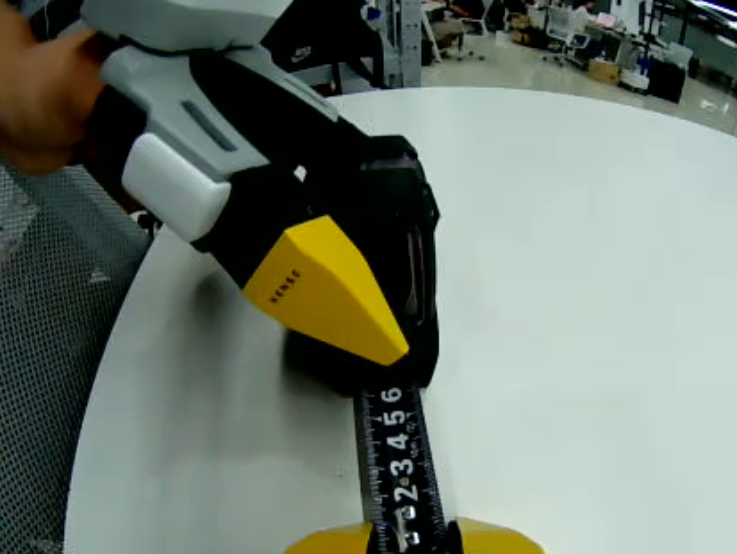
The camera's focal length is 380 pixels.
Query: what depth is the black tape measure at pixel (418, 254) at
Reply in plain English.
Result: The distance from the camera to the black tape measure at pixel (418, 254) is 12.4 centimeters.
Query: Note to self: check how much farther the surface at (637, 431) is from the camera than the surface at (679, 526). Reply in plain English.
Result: The camera's distance to the surface at (637, 431) is greater than its distance to the surface at (679, 526) by 3.5 centimeters.
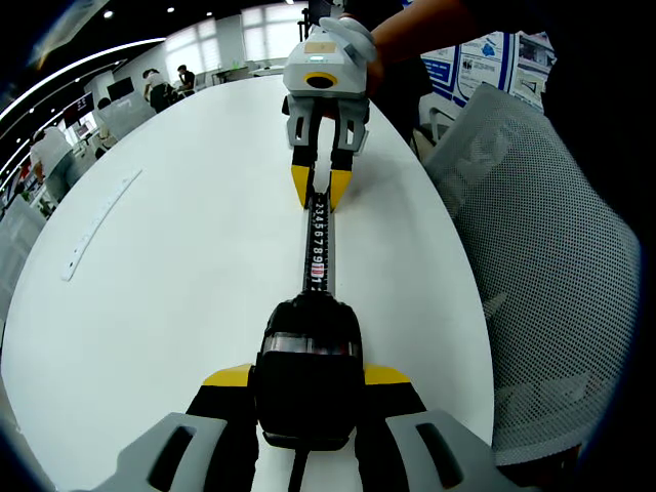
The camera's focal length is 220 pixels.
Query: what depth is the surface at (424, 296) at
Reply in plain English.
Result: The distance from the camera to the surface at (424, 296) is 18.0 centimeters.
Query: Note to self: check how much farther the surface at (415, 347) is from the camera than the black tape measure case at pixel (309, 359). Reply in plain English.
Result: The camera's distance to the surface at (415, 347) is greater than its distance to the black tape measure case at pixel (309, 359) by 7.4 centimeters.
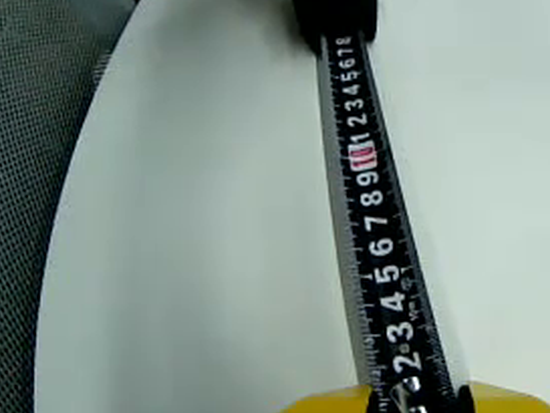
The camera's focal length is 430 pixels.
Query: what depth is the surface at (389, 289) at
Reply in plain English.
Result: The distance from the camera to the surface at (389, 289) is 13.2 centimeters.
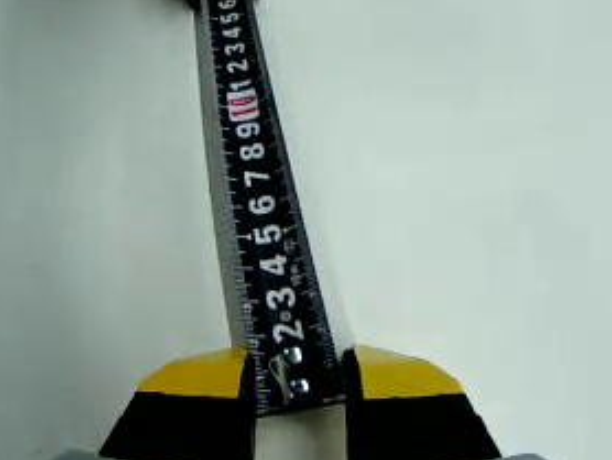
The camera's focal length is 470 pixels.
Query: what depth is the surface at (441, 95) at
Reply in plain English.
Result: The distance from the camera to the surface at (441, 95) is 17.9 centimeters.
